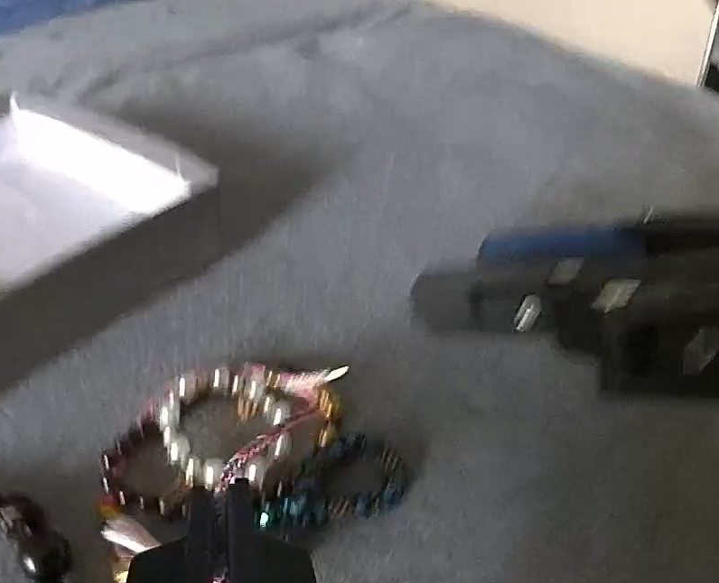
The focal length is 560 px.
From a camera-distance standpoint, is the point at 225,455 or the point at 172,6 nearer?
the point at 225,455

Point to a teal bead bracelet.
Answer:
[340, 487]

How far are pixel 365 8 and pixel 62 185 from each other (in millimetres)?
563

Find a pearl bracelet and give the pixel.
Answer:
(223,424)

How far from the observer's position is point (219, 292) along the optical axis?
0.671ft

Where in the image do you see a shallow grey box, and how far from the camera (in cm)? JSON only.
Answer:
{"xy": [60, 329], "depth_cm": 16.2}

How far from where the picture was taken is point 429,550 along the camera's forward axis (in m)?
0.135

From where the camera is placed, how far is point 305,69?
0.442 metres

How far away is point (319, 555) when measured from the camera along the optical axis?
130 millimetres

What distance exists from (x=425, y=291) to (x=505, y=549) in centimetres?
7.3

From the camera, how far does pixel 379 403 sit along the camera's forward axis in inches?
6.82

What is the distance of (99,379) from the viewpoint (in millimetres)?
163

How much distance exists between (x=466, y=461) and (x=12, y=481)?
134 millimetres

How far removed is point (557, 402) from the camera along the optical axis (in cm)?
18.3

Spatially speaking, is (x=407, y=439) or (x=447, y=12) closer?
(x=407, y=439)

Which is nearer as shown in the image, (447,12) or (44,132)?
(44,132)

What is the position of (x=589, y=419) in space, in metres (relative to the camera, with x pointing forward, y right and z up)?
(0.179, 0.082, -0.041)

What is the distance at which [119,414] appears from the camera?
15.4 cm

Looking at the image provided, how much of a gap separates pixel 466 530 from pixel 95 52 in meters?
0.541

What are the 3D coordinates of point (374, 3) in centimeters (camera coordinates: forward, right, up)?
(71.9, 4.2, 40.9)
